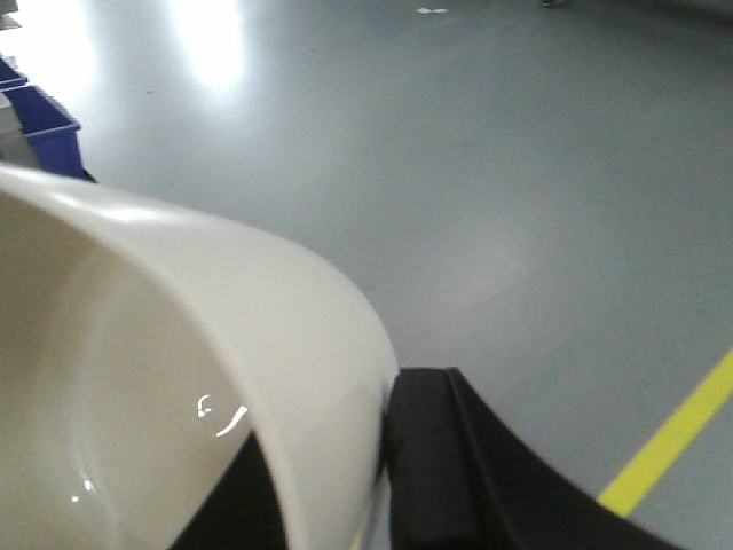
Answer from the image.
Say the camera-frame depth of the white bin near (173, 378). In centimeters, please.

Roughly 16.5 centimeters.

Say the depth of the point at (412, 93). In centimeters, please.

Roughly 208.0 centimeters.

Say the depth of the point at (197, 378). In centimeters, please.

Roughly 16.3 centimeters.

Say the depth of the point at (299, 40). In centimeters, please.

Roughly 245.1 centimeters.

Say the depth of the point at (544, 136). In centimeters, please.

Roughly 183.4 centimeters.

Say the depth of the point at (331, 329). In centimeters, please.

Roughly 10.7 centimeters.

